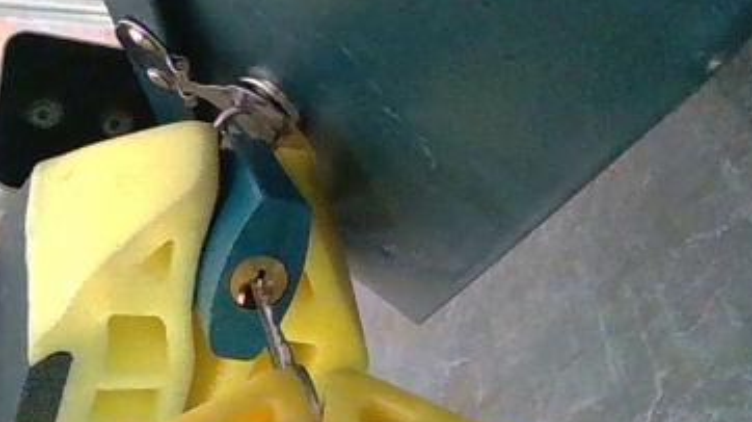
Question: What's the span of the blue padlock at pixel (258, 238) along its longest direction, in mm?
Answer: 29 mm

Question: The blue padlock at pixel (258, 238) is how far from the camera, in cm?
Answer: 10.9 cm

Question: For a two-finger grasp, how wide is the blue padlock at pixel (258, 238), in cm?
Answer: 1.4 cm

